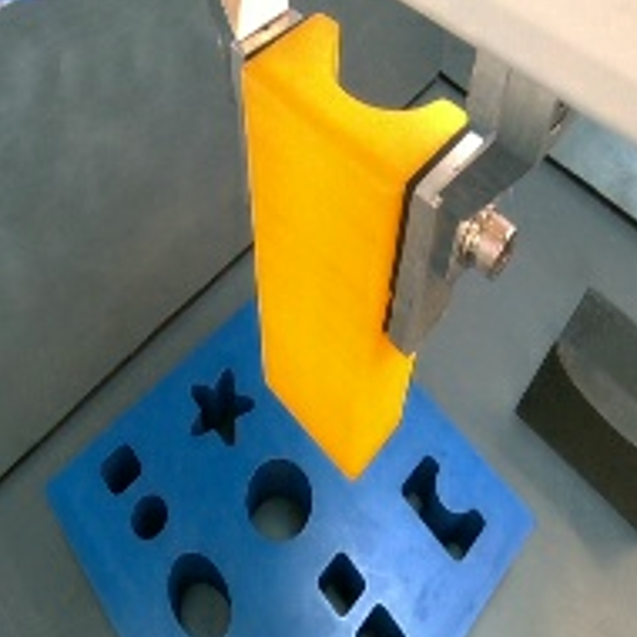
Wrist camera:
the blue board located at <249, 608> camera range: 30.2cm
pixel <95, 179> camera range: 40.0cm
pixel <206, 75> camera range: 45.4cm
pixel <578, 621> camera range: 36.0cm
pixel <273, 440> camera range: 35.3cm
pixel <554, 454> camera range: 41.9cm
